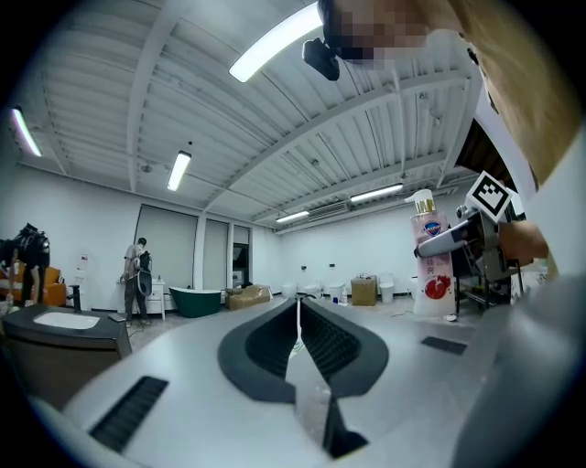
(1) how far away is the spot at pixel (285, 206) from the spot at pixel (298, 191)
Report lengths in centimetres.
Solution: They're about 72.6 centimetres apart.
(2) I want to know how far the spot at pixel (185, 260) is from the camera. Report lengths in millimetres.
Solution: About 3040 millimetres from the camera.
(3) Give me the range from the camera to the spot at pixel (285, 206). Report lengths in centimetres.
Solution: That's 387.8 centimetres.
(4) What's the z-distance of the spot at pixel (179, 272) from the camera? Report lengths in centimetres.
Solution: That's 284.3 centimetres.
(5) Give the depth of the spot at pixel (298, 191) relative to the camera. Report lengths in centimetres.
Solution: The spot at pixel (298, 191) sits about 329.7 centimetres away.
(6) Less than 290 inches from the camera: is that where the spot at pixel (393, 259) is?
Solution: yes
